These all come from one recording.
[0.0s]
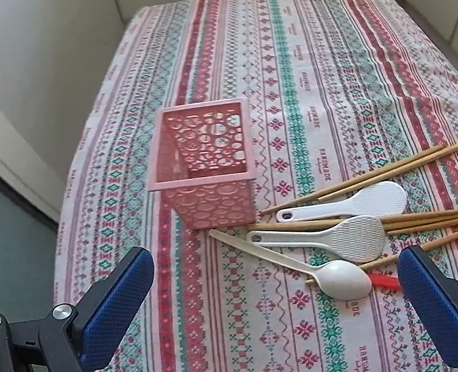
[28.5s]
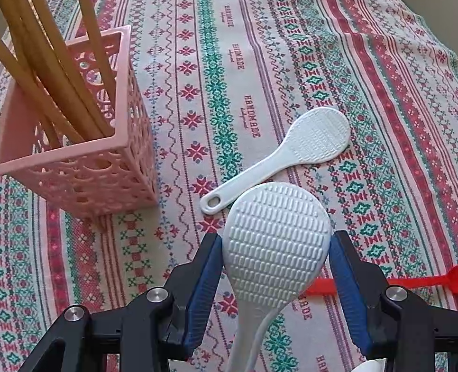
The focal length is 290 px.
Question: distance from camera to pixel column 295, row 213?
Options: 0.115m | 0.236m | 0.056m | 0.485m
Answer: 0.115m

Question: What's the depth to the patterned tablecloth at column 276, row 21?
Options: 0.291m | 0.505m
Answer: 0.291m

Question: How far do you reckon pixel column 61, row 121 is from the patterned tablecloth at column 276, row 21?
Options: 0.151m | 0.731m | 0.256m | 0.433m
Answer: 0.256m

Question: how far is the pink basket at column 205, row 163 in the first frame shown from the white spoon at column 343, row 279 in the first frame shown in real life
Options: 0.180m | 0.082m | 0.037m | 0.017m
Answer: 0.180m

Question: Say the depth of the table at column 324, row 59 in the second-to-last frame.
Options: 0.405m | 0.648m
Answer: 0.405m

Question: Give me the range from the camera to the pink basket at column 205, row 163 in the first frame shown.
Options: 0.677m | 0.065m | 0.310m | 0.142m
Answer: 0.310m

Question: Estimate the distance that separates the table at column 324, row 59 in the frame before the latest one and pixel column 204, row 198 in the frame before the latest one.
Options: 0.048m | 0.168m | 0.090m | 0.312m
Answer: 0.312m

